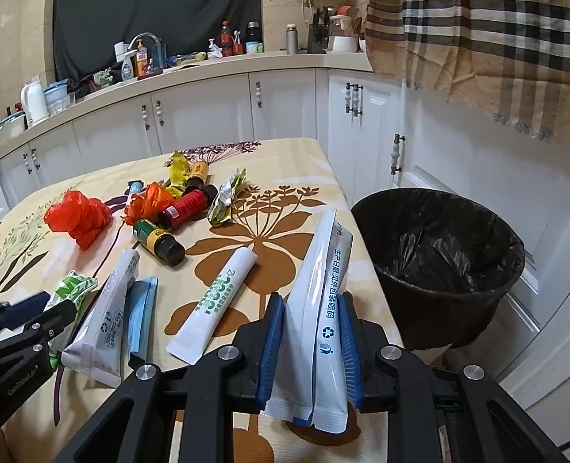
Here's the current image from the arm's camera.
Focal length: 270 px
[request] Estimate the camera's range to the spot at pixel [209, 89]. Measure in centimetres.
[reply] 103.9
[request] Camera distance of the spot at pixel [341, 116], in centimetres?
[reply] 105.6
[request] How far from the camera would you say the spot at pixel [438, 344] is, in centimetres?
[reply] 33.3
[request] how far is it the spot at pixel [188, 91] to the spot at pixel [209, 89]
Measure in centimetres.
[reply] 9.7
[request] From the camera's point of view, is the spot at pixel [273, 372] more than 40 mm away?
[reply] Yes
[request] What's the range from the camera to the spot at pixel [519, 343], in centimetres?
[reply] 35.0
